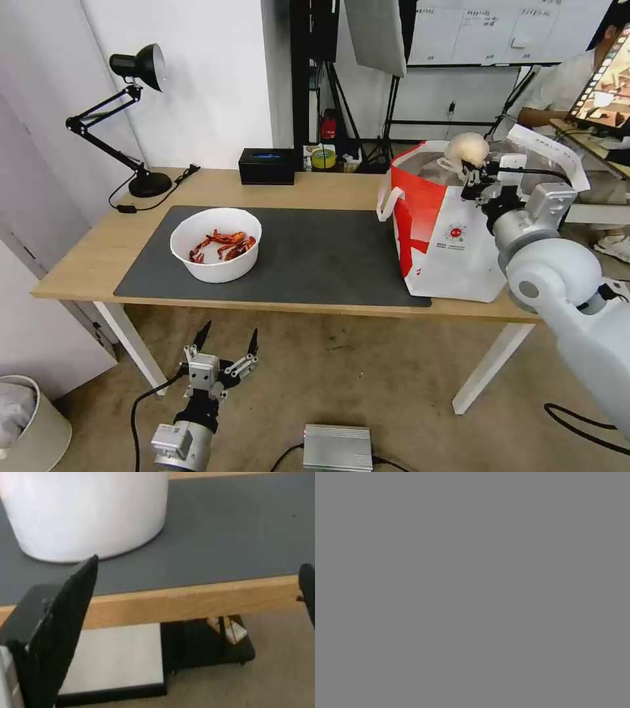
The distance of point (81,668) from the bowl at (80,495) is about 98.5 cm.
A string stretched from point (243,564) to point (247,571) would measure 1.1 cm.
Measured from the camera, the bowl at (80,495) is 26.7 cm away.
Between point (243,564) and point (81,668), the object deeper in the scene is point (81,668).
